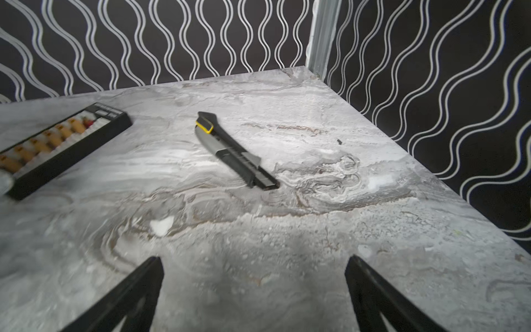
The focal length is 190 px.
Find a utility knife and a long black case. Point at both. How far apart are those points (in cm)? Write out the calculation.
Utility knife: at (235, 150), depth ≈ 21.6 cm
Long black case: at (57, 144), depth ≈ 22.1 cm
Gap across the image ≈ 21.3 cm
Depth gap = 22.1 − 21.6 = 0.5 cm
Straight-line distance = √(gap across the image² + depth gap²) = √(21.3² + 0.5²) = 21.3 cm
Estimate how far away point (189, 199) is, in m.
0.189
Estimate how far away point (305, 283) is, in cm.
13.8
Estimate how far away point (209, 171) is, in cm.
21.5
